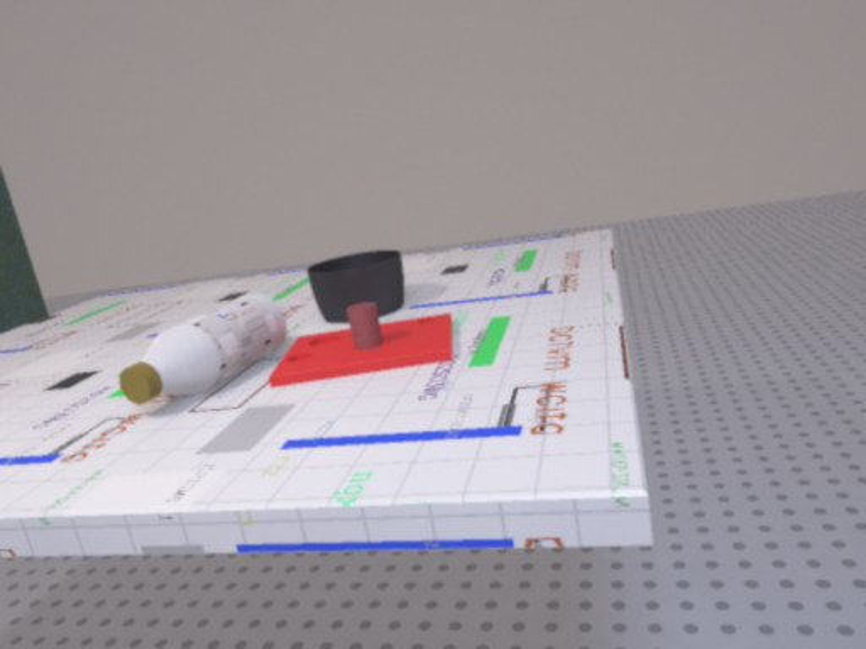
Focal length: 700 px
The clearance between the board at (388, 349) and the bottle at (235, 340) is 1.0 cm.
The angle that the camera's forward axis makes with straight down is 75 degrees.
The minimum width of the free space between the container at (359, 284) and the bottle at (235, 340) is 7.5 cm.
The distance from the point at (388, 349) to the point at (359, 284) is 14.8 cm.
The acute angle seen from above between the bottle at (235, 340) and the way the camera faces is 26 degrees.
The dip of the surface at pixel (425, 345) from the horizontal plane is 1 degree.
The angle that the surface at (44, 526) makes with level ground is 90 degrees.
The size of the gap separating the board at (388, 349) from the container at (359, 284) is 5.4 cm.
